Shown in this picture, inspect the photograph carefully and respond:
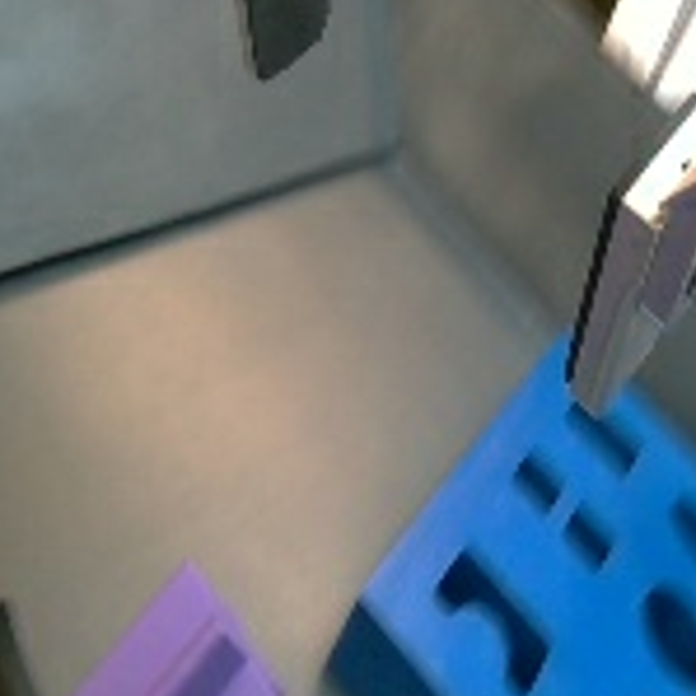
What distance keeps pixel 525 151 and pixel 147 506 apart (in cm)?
34.3

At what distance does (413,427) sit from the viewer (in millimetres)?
439

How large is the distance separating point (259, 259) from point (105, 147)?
0.346 feet

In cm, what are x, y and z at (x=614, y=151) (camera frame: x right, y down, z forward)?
(19.0, -10.5, 50.6)

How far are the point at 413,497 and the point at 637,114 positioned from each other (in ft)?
0.860

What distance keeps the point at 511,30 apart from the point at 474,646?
0.367 metres

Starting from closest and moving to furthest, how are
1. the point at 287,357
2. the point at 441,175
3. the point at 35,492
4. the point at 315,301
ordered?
the point at 35,492
the point at 287,357
the point at 315,301
the point at 441,175

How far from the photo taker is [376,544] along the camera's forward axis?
15.11 inches

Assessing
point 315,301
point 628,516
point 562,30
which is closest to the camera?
point 628,516

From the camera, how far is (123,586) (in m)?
0.324

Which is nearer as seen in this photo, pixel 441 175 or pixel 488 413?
pixel 488 413

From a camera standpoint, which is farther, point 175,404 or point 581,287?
point 581,287

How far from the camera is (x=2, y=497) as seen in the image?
32.7 centimetres

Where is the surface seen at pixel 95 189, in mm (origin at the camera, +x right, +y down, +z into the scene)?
(-143, -68, 421)

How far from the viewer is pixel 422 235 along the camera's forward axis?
55.5 cm

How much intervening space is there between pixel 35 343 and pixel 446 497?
0.214m

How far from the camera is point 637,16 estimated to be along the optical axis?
0.540 metres

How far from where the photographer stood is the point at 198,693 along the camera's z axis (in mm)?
190

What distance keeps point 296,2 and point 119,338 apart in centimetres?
26.8

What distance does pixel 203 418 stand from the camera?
38.9cm

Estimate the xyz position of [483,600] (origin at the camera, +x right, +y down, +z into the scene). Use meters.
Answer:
(0.063, 0.088, 0.339)

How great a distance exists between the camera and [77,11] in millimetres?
416

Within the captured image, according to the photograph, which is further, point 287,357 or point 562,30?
point 562,30
